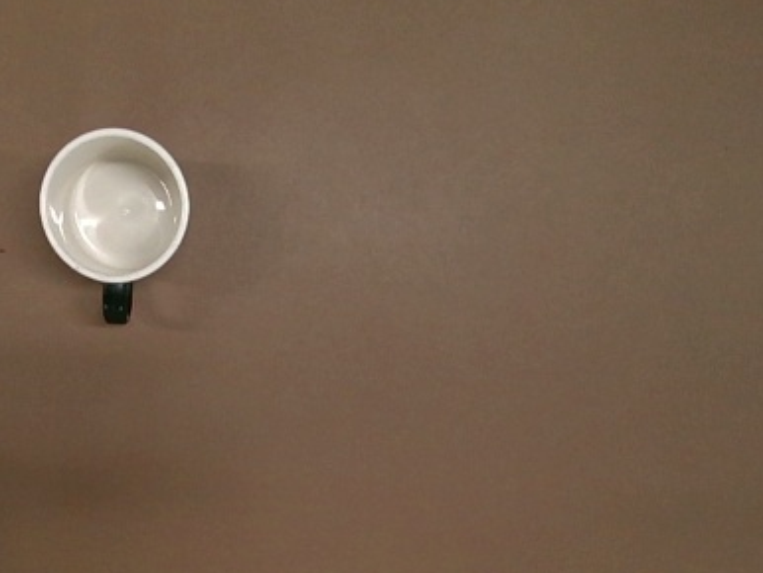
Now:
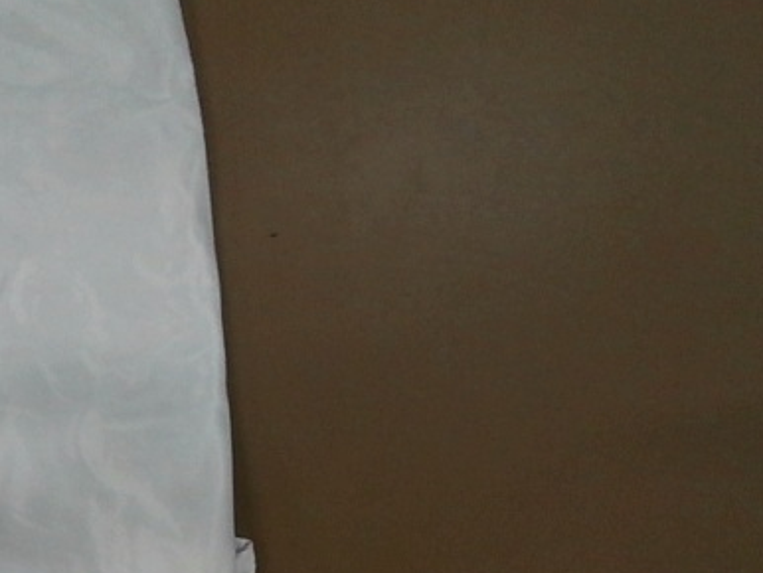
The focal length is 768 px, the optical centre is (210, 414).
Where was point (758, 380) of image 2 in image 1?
[423, 454]
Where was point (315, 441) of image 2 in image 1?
[17, 447]
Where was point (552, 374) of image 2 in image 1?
[240, 420]
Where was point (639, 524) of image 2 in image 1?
[306, 570]
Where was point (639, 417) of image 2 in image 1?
[315, 472]
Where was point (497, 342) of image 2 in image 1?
[192, 382]
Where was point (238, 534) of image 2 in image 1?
out of view
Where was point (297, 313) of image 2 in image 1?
[12, 325]
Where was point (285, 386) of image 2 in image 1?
out of view
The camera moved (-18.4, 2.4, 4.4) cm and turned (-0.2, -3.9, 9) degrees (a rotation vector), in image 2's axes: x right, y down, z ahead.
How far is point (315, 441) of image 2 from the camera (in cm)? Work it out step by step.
Match in image 1: (17, 447)
Lens distortion: small
Without the rotation = (17, 447) rotated by (0.2, 3.9, -9) degrees = (79, 469)
Shift in x = 79 − 315 = -236 px
Pixels from centre = 79 − 210 = -131 px
Depth = (focal length × move right − pixels from centre × move ahead) ÷ shift = (768 × (-18.4) − (-131) × 4.4) ÷ (-236) = (-14131.2 − (-576.4)) ÷ (-236) = -13554.8 ÷ (-236) = 57.4 cm
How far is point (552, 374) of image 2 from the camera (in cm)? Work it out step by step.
Match in image 1: (240, 420)
Lens distortion: small
Without the rotation = (240, 420) rotated by (0.2, 3.9, -9) degrees = (293, 408)
Shift in x = 293 − 552 = -259 px
Pixels from centre = 293 − 210 = 83 px
Depth = (focal length × move right − pixels from centre × move ahead) ÷ shift = (768 × (-18.4) − 83 × 4.4) ÷ (-259) = (-14131.2 − 365.2) ÷ (-259) = -14496.4 ÷ (-259) = 56.0 cm
